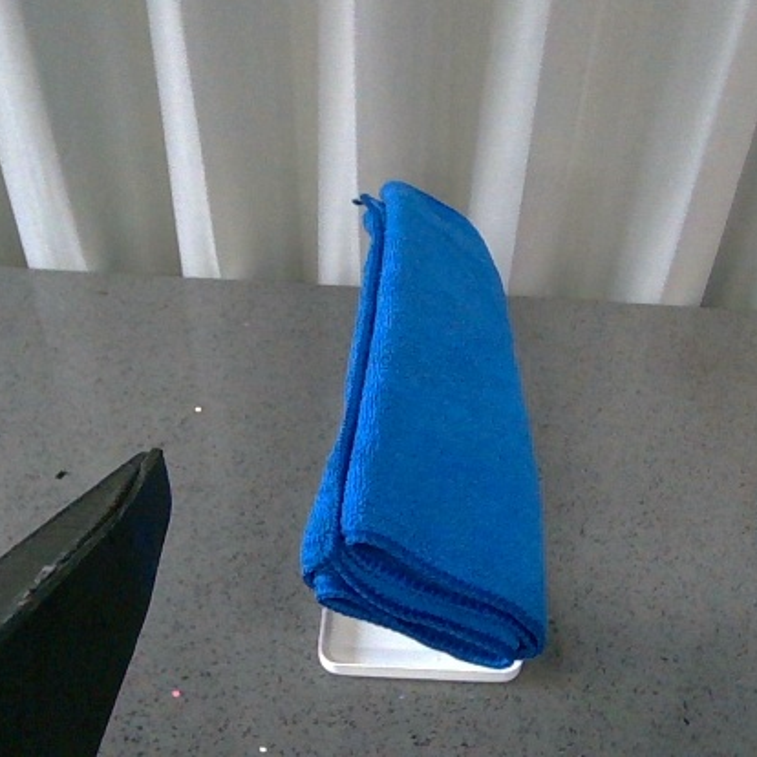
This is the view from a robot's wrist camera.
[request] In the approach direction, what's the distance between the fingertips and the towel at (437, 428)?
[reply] About 18.3 cm, forward only.
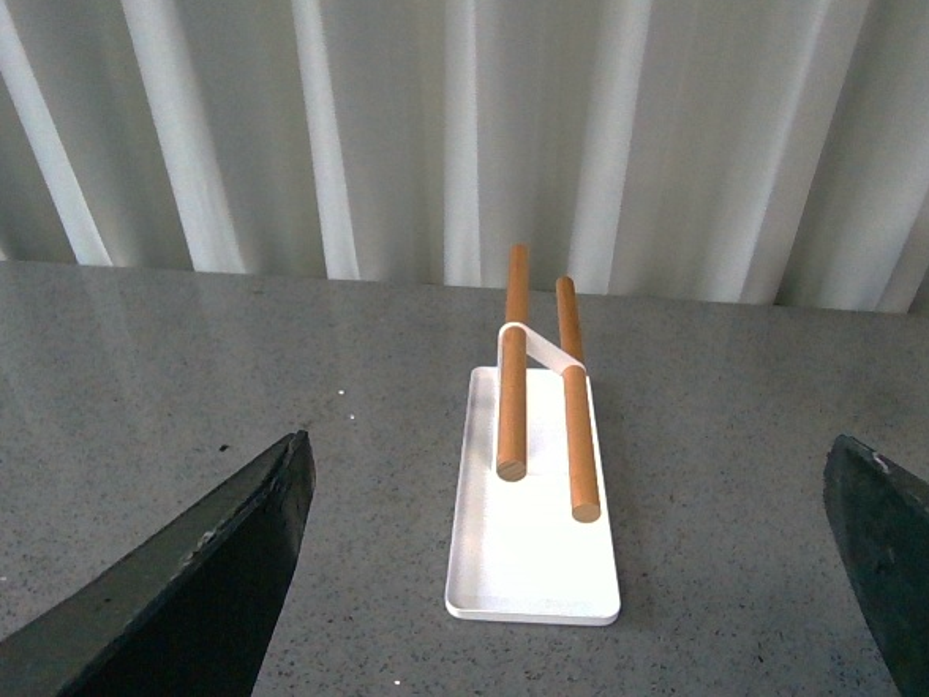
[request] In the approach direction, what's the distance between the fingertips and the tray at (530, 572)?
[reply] About 19.3 cm, forward only.
